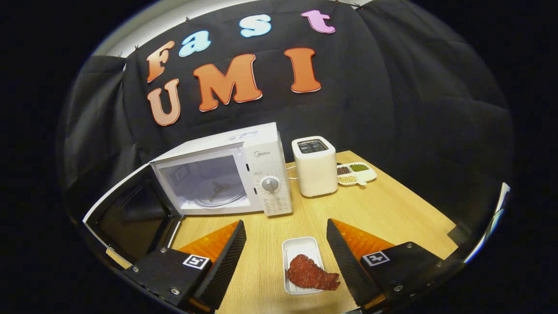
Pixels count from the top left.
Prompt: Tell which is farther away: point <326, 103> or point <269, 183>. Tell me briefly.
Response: The farther one is point <326, 103>.

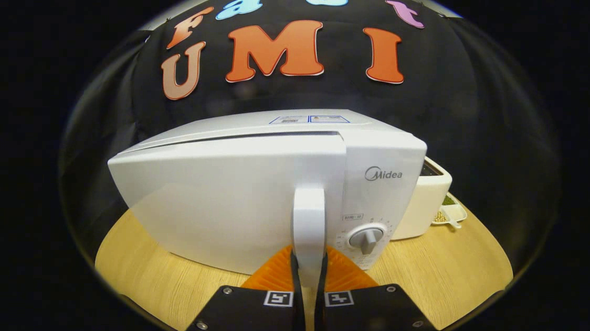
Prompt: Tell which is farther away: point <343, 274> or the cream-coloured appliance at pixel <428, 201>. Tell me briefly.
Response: The farther one is the cream-coloured appliance at pixel <428, 201>.

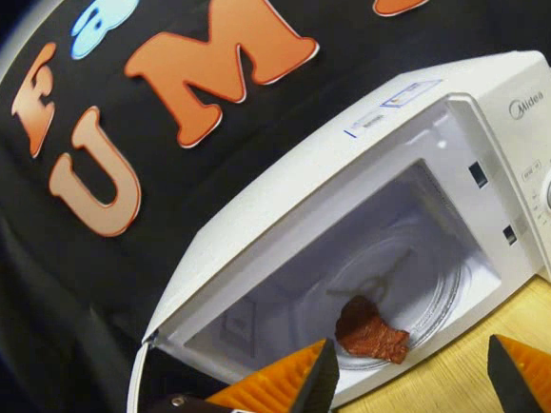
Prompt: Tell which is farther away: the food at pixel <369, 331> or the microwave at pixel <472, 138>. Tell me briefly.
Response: The farther one is the food.

